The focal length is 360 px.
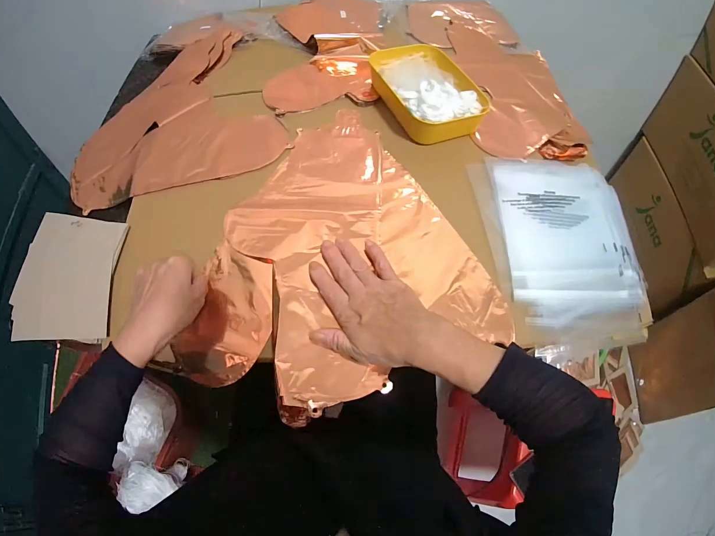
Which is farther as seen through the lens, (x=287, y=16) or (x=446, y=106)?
(x=287, y=16)

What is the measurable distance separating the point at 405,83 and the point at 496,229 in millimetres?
264

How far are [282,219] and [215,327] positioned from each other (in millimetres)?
157

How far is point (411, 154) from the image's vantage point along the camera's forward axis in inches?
19.44

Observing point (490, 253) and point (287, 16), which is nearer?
point (490, 253)

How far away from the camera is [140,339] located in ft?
0.945

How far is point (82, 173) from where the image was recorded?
19.01 inches

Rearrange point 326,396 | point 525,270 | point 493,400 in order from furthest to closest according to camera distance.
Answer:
1. point 525,270
2. point 326,396
3. point 493,400

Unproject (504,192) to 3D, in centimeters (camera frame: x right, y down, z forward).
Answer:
(20.9, -10.4, 46.7)

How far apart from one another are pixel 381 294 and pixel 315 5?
0.712 m

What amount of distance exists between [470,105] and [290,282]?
36.3 cm

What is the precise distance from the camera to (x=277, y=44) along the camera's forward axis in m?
0.601

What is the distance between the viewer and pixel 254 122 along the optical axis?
51.3 centimetres

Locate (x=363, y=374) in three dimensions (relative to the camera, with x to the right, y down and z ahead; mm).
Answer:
(8, 113, 369)

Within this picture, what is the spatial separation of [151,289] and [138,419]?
80.5 centimetres

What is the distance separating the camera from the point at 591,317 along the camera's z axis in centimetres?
39.6

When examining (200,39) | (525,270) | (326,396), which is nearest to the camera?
(326,396)

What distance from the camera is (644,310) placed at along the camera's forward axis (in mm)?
401

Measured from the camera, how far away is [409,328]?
0.339 meters

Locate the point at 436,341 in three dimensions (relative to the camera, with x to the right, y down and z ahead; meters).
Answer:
(0.075, 0.069, 0.329)

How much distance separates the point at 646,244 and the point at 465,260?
128.0 centimetres

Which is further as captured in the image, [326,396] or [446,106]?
[446,106]

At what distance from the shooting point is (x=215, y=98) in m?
0.543
